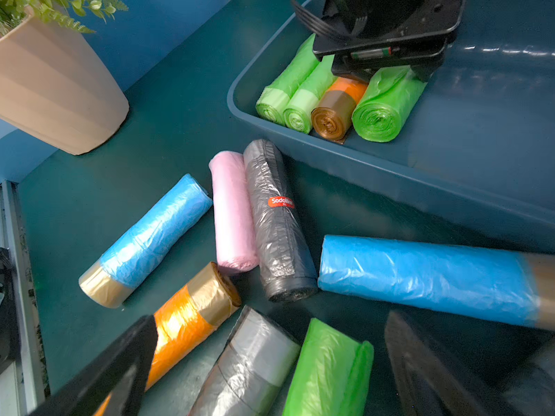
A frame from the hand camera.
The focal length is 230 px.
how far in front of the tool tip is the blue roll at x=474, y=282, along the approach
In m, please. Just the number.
0.049
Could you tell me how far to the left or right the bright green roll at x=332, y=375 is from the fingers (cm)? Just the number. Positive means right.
4.0
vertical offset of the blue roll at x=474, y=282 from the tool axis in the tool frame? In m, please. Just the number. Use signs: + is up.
-0.021
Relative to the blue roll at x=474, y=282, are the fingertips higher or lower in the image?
lower
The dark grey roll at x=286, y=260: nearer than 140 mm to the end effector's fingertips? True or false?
true
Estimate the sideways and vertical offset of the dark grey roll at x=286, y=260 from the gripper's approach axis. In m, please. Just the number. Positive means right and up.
(0.015, -0.036)
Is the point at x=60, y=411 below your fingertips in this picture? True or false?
true
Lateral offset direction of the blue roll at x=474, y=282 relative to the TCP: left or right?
right
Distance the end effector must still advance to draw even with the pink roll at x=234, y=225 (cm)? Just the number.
13.6
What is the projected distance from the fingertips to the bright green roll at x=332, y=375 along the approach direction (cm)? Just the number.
2.5
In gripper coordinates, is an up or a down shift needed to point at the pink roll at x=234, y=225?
down
